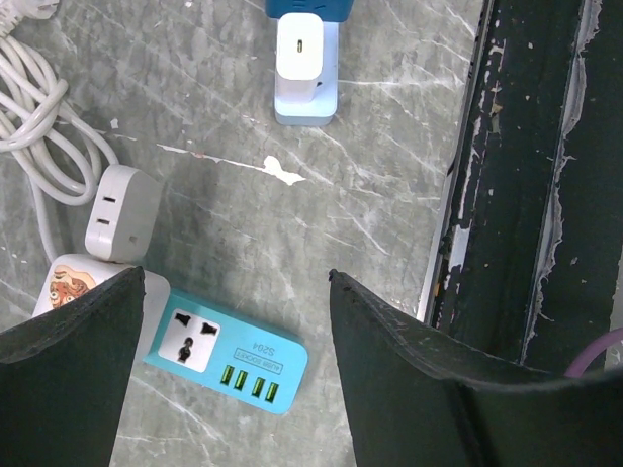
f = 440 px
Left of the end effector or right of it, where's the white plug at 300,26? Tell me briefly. My answer: right.
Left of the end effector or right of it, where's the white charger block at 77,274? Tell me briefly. My answer: left.
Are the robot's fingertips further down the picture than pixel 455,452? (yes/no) No.
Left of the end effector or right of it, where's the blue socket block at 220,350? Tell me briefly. My answer: left.
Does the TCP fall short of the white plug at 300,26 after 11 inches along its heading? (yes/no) No.
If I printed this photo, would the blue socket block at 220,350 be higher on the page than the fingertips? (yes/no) No.
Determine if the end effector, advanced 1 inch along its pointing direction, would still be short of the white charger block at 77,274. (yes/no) Yes.
